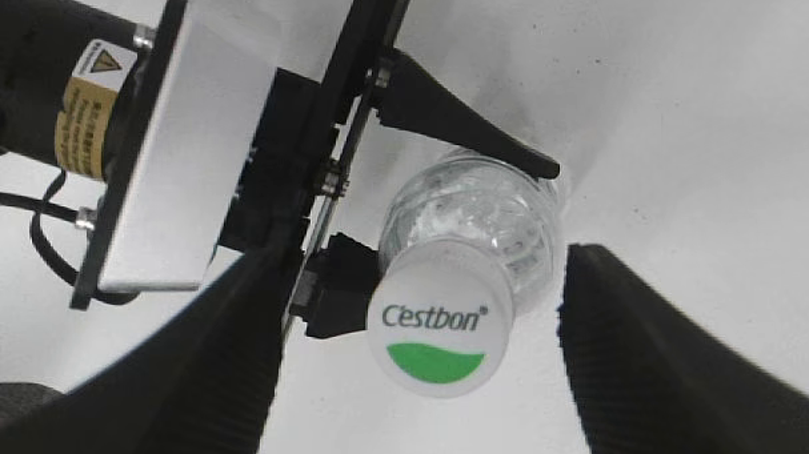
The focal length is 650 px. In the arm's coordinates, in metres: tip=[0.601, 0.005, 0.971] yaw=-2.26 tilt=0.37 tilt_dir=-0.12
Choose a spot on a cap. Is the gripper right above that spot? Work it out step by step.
Cap: pixel (440, 332)
Going straight down, the gripper lands at: (436, 274)
Error right in the image: about 0.001 m
Error up in the image: about -0.012 m
Image right, in the arm's axes = (cos(yaw), sin(yaw)) = (cos(-2.26), sin(-2.26)) = (-0.636, -0.772)
Image up, in the arm's axes = (-sin(yaw), cos(yaw)) = (0.772, -0.636)
Move = error right * image right + error up * image up = 0.001 * (-0.636, -0.772) + (-0.012) * (0.772, -0.636) = (-0.010, 0.007) m
New position = tip + move = (0.601, 0.005) + (-0.010, 0.007) = (0.591, 0.012) m
Length of the move = sqrt((-0.010)^2 + 0.007^2) = 0.012 m
Lined up (within 0.02 m)? 0.012 < 0.02, so yes
